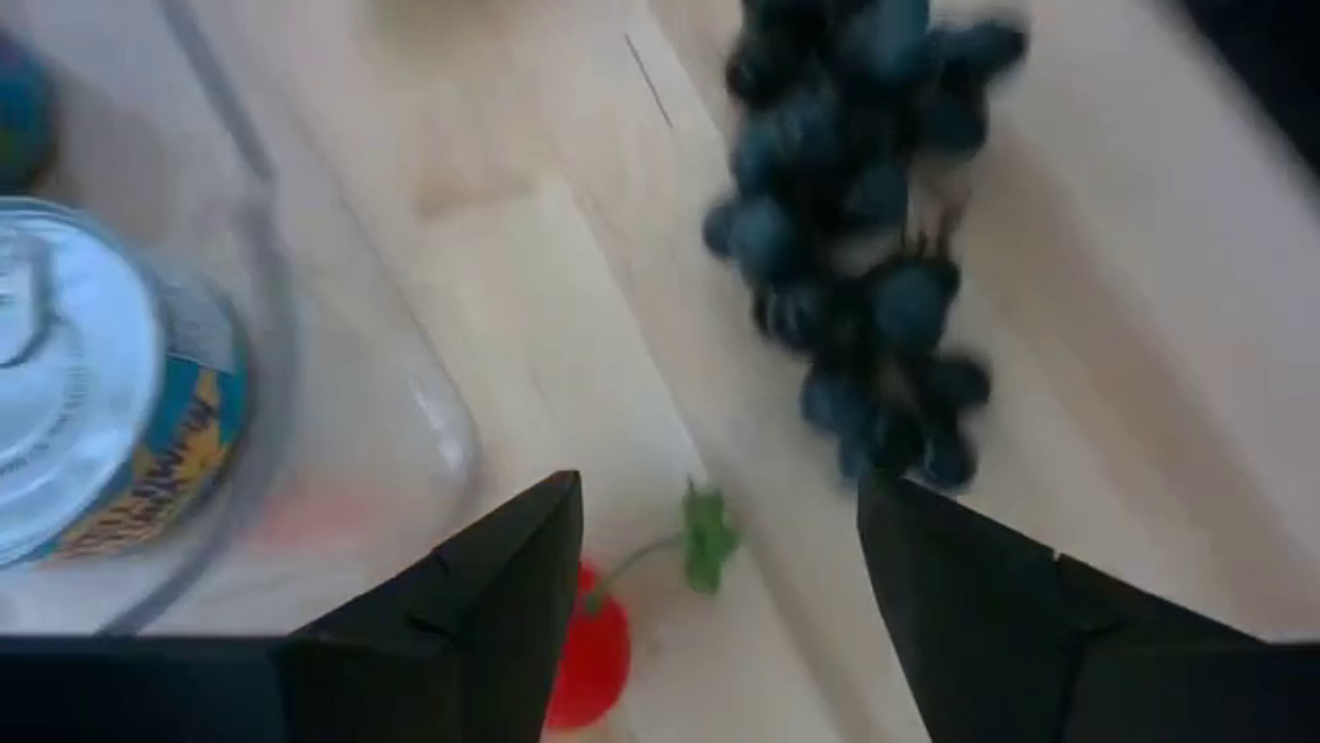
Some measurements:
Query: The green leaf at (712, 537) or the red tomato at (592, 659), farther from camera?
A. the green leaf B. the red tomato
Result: A
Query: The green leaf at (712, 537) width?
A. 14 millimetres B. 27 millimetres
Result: A
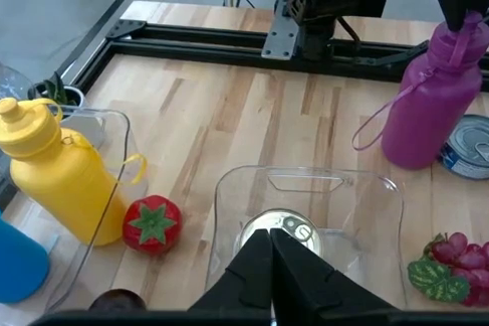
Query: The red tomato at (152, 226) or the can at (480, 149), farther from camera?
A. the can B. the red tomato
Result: A
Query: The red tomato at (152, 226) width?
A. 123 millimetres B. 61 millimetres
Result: B
